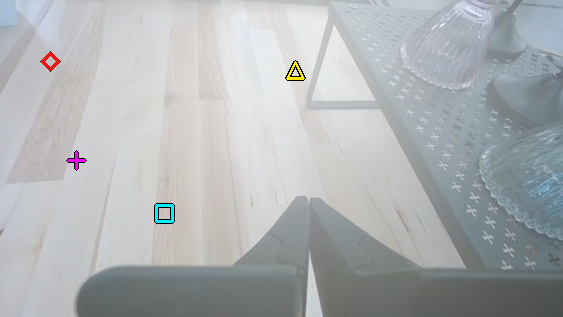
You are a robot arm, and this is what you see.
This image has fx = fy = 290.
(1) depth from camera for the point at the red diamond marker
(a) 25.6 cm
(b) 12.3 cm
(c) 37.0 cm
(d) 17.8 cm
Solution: c
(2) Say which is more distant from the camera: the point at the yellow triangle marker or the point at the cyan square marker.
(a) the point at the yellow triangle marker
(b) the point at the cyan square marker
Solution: a
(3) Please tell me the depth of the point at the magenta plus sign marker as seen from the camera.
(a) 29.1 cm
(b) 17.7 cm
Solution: a
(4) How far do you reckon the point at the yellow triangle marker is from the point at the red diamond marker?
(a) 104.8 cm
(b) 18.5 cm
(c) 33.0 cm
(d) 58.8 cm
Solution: c
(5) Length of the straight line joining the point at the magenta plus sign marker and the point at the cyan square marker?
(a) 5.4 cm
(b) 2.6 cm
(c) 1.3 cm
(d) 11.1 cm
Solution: d
